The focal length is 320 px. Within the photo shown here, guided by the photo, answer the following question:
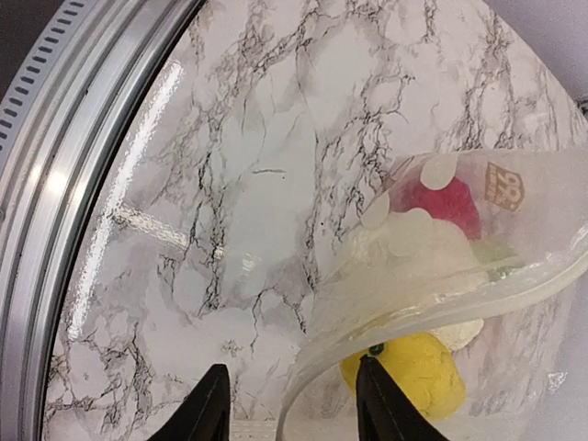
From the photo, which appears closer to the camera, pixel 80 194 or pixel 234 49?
pixel 80 194

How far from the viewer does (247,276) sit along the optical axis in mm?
250

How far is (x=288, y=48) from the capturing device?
0.264 metres

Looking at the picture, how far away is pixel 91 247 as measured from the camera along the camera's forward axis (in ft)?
0.715

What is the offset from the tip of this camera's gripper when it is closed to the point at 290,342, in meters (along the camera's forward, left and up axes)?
(0.165, -0.002, -0.055)

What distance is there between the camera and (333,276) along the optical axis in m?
0.268

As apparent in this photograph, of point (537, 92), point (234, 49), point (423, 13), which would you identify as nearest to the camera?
point (234, 49)

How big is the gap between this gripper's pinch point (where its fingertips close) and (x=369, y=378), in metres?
0.027

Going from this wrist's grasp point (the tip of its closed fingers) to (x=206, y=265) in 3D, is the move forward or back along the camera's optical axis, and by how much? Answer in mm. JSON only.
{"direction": "forward", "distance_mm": 148}

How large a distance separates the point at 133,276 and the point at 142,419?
13.4cm

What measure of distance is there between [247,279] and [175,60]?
7.73 inches

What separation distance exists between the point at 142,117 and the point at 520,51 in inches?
21.76

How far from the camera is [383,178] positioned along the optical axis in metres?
0.285

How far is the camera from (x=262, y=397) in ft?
0.823

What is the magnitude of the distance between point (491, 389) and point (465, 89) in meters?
0.400

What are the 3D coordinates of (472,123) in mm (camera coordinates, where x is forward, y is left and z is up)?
(322, -222, 113)

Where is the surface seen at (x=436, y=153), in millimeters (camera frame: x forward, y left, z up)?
(303, -158, 67)

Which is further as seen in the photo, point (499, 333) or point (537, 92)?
point (537, 92)

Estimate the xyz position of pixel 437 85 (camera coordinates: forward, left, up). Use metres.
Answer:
(0.309, -0.171, 0.149)

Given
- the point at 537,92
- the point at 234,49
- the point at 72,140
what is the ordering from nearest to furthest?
the point at 72,140, the point at 234,49, the point at 537,92

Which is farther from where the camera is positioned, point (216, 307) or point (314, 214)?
point (314, 214)

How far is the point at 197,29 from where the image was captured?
0.242 m

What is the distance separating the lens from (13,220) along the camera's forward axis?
198 millimetres

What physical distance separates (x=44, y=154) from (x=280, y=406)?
0.302 metres

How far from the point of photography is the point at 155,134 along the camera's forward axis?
23.3 cm

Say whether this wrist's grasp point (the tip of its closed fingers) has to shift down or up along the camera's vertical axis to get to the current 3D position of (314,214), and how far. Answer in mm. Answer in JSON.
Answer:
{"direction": "up", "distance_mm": 55}

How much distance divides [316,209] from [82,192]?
0.196 meters
